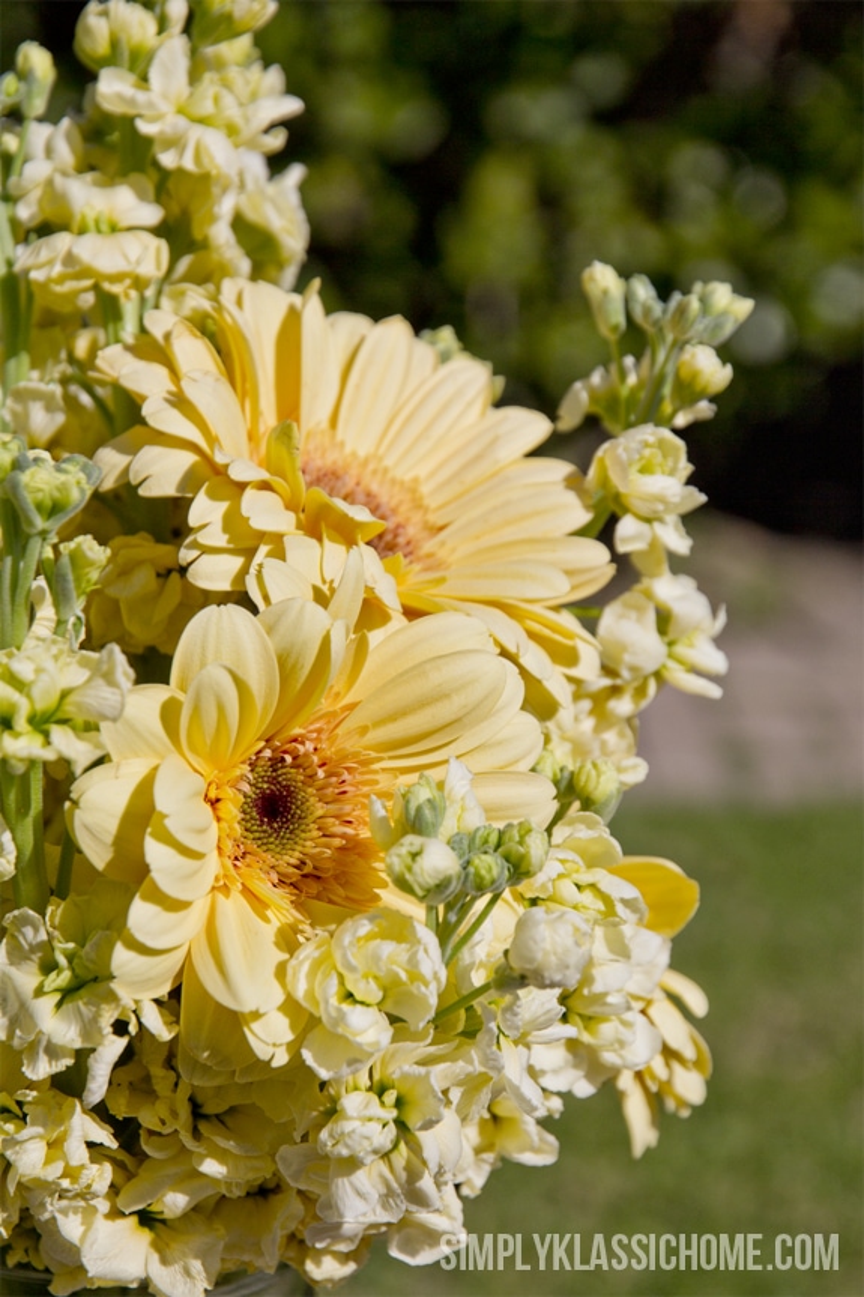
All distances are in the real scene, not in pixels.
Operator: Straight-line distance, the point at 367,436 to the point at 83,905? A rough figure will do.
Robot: Approx. 15 cm.
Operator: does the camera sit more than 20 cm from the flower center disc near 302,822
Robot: Yes.
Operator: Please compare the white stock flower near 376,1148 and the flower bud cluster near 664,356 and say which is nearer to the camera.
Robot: The white stock flower.
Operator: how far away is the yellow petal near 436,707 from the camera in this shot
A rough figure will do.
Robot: Approx. 41 cm.
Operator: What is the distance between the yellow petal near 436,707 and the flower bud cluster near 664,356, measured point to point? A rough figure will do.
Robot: Approx. 10 cm.
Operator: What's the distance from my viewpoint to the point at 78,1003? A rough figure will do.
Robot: Approx. 39 cm.
